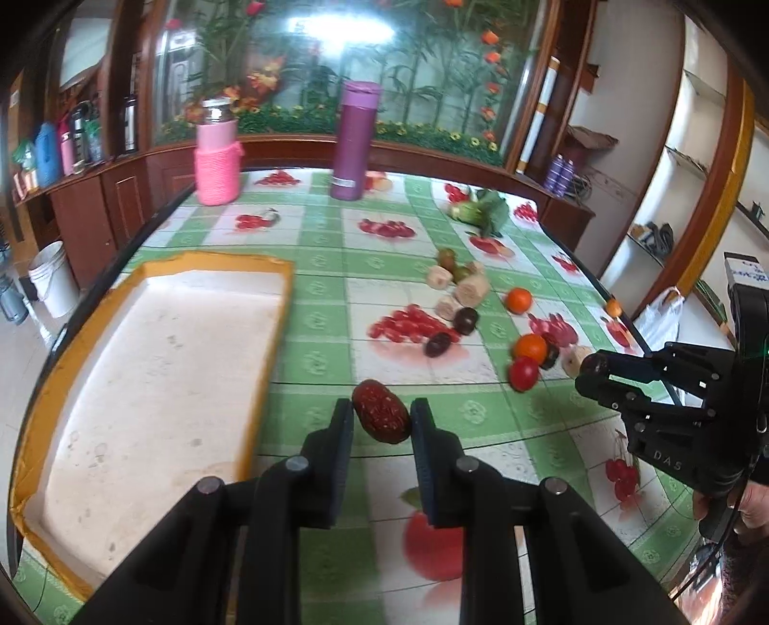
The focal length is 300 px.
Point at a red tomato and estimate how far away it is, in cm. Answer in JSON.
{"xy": [523, 375], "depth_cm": 24.1}
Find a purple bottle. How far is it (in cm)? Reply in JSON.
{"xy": [354, 138], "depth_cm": 41.1}
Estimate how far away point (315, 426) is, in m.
0.196
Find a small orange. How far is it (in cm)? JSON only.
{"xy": [612, 307], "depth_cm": 39.6}
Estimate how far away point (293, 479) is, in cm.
6.8
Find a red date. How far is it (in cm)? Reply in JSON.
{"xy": [383, 418], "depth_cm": 11.5}
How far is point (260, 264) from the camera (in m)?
0.249
